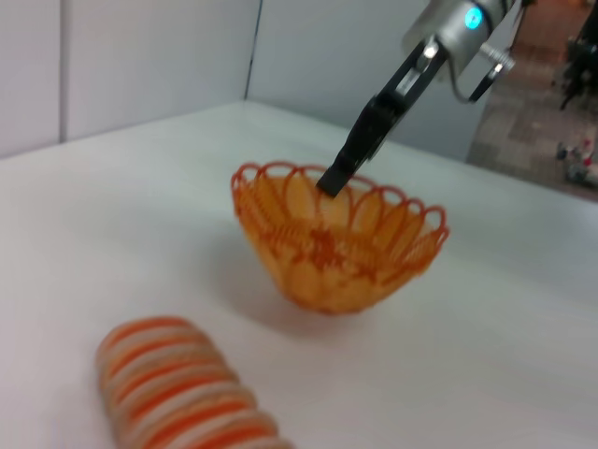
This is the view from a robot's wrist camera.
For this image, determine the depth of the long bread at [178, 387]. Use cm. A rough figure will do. Estimated at 25 centimeters.
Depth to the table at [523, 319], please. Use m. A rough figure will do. 0.44 meters, roughly.
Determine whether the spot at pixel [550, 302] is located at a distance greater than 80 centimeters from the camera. No
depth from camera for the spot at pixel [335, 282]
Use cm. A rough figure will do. Somewhere near 33 centimeters.
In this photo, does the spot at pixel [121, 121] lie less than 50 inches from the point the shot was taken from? Yes
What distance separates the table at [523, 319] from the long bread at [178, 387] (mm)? I get 293 millimeters.
